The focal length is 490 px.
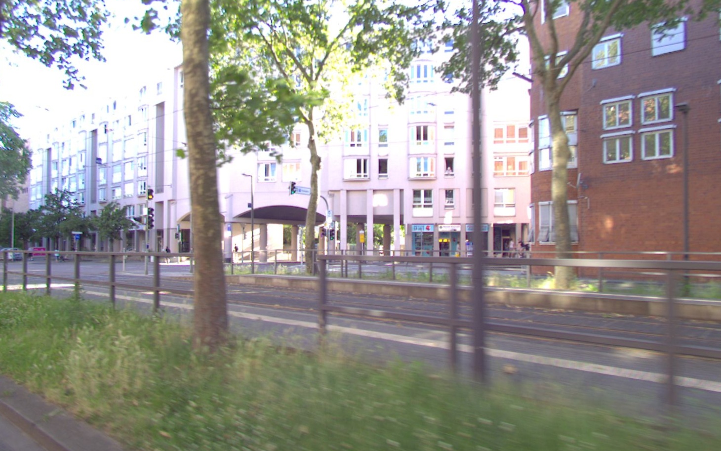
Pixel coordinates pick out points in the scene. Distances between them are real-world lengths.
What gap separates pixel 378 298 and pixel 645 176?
18.5 metres

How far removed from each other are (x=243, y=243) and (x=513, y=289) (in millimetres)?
49204

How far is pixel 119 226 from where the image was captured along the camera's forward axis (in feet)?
169

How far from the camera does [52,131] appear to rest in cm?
7700

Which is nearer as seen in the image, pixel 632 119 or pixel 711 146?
pixel 711 146

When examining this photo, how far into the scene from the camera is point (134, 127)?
5802cm

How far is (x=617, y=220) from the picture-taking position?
2620 cm

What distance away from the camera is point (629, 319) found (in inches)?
400

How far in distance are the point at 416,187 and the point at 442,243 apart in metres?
7.37

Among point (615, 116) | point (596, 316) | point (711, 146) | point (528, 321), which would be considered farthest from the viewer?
point (615, 116)

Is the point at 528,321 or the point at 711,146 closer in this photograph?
the point at 528,321

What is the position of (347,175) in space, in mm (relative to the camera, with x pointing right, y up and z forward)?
(-1190, 4372, 44152)

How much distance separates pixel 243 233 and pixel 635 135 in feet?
112

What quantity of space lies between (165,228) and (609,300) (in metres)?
49.4

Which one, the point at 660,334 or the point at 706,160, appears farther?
the point at 706,160

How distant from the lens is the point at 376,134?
4427cm

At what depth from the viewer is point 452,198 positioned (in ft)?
153

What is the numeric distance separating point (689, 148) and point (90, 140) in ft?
235

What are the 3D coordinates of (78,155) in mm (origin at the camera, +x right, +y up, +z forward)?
(-40127, 9651, 68743)

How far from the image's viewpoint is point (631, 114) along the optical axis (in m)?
29.4

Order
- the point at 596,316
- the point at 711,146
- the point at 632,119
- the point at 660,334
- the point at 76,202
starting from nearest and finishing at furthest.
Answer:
1. the point at 660,334
2. the point at 596,316
3. the point at 711,146
4. the point at 632,119
5. the point at 76,202

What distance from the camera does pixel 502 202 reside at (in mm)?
43006

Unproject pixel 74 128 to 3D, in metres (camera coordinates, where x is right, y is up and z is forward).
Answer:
(-42.02, 13.92, 71.02)
